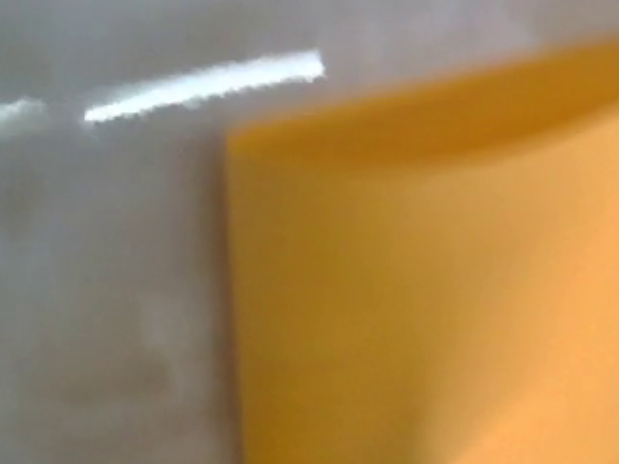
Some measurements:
How far does pixel (187, 310) lie from the point of view of this shot, in cm? 7.6 cm.
So how far away from us is pixel (469, 402) in this picture, in cm? 10.1 cm.
Please tell me the depth of pixel (435, 47) as seen from the camera. Measure in cm. 8.6 cm.
Checking: how far is pixel (294, 354) from my camera right now, in cm? 8.4 cm.
what depth is pixel (224, 309) at
Measure in cm. 7.8 cm.
Tell me the distance from the viewpoint to pixel (441, 123). Measure in cm. 8.9 cm.
Measure pixel (469, 402) to pixel (597, 2), straight line. Measure in cm. 5.9 cm.
What's the camera depth reading for pixel (597, 2), in cm? 10.0 cm.
